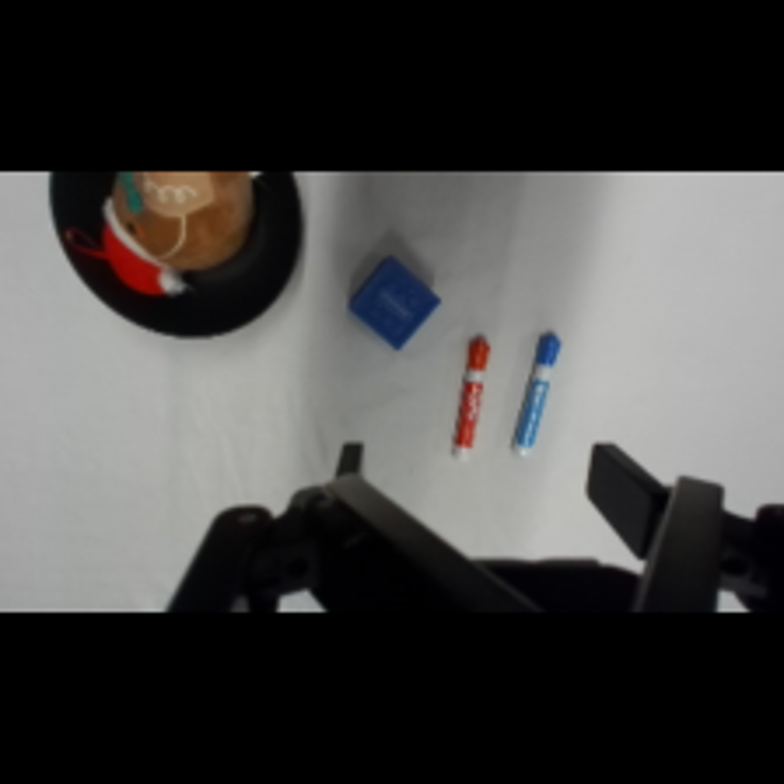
Tell me the distance between the bowl at (194, 309) and the blue cube at (393, 302). In inches, please. Digits only.
=> 6.6
Quick one: depth of the blue cube at (393, 302)? In inches, please. Digits only.
=> 13.8
The blue cube at (393, 302) width? In inches, please. Digits only.
=> 2.4
